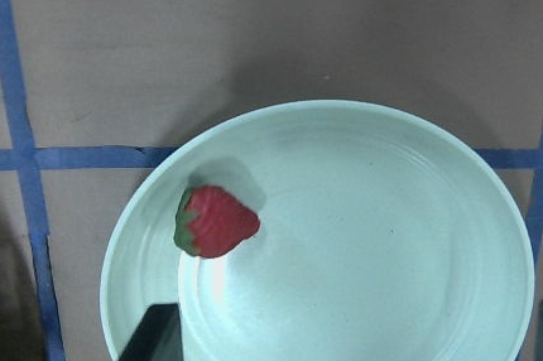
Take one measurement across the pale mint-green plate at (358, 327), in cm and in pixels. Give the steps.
True size ≈ 19.3 cm
Edge pixels: (101, 287), (532, 287)
Size in pixels = 532 - 101 = 431 px
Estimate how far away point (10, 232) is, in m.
0.272
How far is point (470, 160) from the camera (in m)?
0.249
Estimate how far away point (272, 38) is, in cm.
24.9
